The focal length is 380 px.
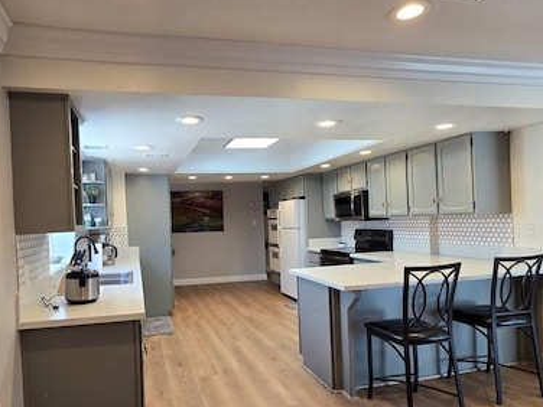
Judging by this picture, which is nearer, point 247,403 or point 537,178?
point 247,403

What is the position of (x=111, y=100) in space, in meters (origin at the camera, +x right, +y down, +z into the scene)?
(-0.88, -0.56, 2.04)

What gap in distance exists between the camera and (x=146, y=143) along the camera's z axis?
10.7 ft

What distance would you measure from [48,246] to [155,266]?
249 cm

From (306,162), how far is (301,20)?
12.4 ft

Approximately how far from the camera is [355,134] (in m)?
3.51

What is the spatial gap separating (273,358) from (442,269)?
180cm

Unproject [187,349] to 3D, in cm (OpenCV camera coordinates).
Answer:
(-90, 154, 385)

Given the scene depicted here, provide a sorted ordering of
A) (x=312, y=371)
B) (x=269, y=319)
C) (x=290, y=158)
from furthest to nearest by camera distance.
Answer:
(x=290, y=158)
(x=269, y=319)
(x=312, y=371)

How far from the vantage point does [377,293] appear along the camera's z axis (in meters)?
3.07

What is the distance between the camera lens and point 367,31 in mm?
2073

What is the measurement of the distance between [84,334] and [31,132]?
3.56 ft

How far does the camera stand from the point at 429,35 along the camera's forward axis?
220 cm

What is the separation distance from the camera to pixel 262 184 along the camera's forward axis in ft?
27.0

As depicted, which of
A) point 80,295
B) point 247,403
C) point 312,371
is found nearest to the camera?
point 80,295

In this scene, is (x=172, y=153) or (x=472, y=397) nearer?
(x=472, y=397)

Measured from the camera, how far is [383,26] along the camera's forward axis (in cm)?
204

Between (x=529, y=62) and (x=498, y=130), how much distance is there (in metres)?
1.04

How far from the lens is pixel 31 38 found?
1.73m

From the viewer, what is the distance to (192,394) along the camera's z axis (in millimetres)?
2827

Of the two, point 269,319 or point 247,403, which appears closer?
point 247,403

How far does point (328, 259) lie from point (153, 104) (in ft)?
12.9

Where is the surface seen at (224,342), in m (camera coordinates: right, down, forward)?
(-0.54, 1.54, 4.11)
